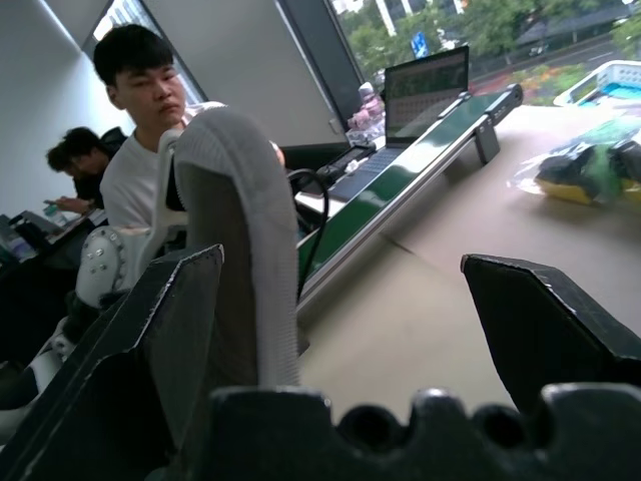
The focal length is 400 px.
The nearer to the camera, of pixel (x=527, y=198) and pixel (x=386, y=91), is pixel (x=527, y=198).
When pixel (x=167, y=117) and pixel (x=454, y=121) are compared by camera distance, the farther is pixel (x=167, y=117).
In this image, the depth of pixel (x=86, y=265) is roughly 0.31m.
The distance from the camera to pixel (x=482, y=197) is 0.56m.
